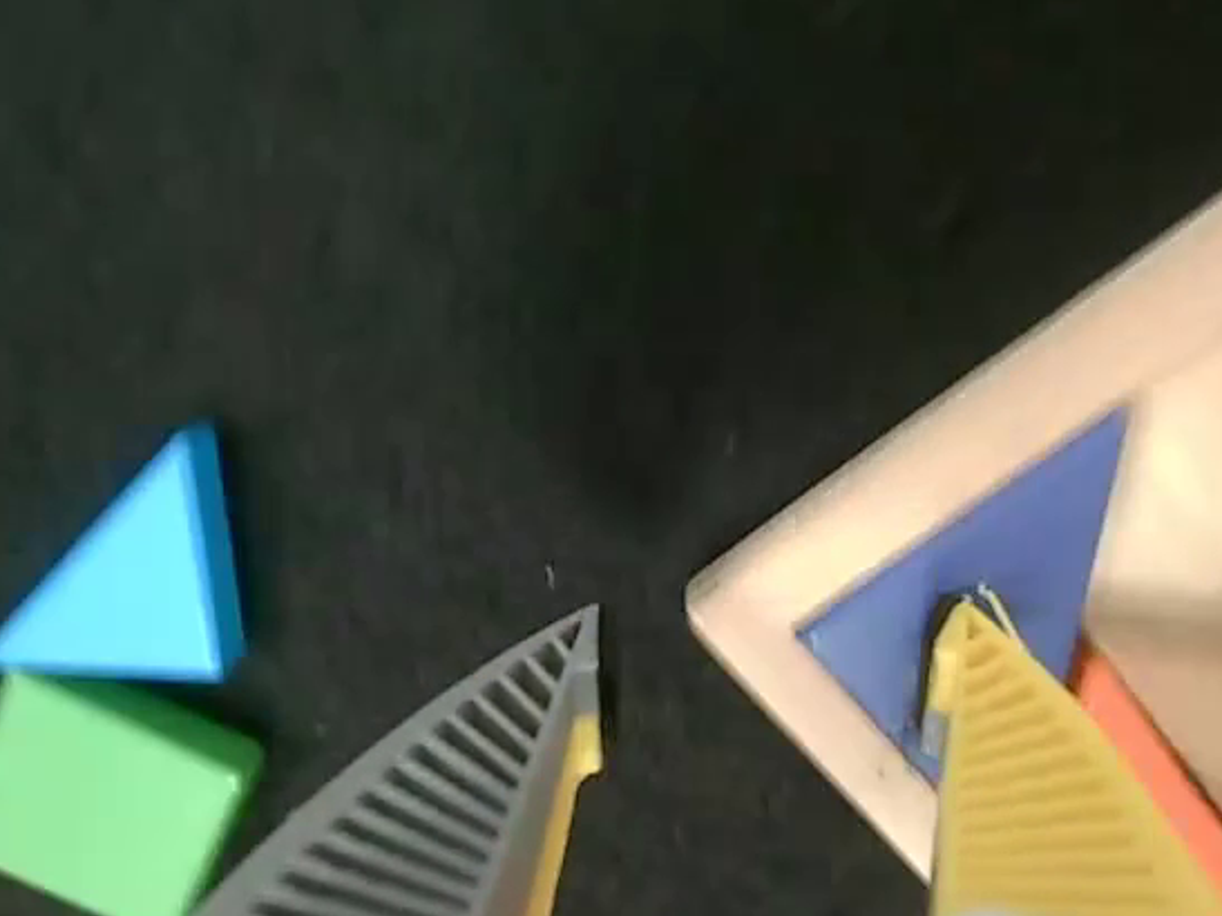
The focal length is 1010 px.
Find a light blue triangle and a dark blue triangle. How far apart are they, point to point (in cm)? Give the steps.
Light blue triangle: pixel (141, 575), depth ~ 13.1 cm
Dark blue triangle: pixel (1046, 561), depth ~ 12.3 cm
Offset in the image plane ~ 11.3 cm
Depth offset = 13.1 - 12.3 = 0.8 cm
Distance = sqrt(offset in the image plane**2 + depth offset**2) = sqrt(11.3**2 + 0.8**2) = 11.3 cm
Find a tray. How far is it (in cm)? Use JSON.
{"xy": [870, 530], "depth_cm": 12.2}
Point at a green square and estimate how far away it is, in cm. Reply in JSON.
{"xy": [97, 789], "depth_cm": 14.1}
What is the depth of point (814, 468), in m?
0.128
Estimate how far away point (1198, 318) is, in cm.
11.1
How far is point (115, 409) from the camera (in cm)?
13.2
